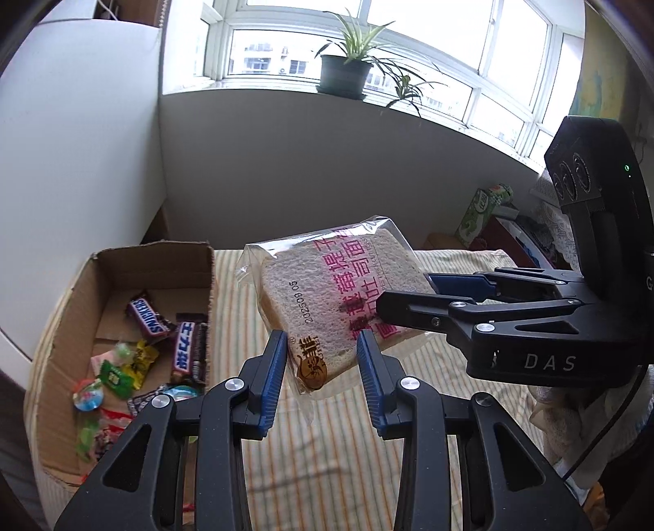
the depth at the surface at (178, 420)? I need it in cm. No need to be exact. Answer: 6 cm, roughly.
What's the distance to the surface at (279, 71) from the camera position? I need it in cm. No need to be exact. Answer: About 105 cm.
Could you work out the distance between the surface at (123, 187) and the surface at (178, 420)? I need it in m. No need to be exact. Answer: They're about 0.54 m apart.
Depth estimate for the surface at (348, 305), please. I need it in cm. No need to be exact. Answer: The surface at (348, 305) sits about 13 cm away.
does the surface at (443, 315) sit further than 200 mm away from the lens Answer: no
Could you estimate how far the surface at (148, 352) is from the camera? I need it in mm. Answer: Roughly 191 mm from the viewpoint.
